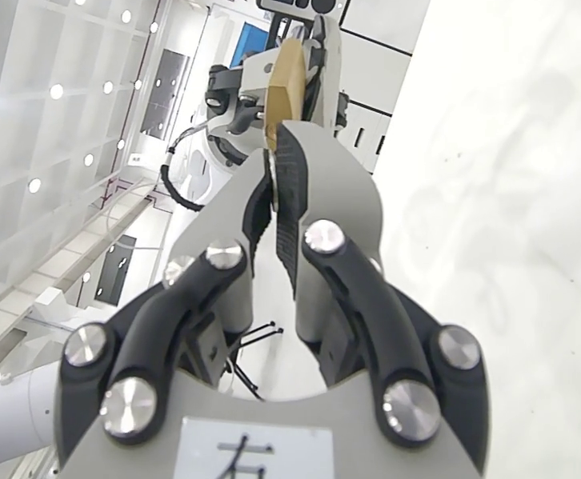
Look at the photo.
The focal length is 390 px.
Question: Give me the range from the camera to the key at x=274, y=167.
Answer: 0.12 m.

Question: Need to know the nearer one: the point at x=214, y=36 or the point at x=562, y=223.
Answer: The point at x=562, y=223.

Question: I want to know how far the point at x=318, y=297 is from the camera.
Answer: 0.09 m.

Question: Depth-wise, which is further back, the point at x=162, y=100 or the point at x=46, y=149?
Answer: The point at x=162, y=100.

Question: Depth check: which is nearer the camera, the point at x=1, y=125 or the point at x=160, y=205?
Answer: The point at x=1, y=125.

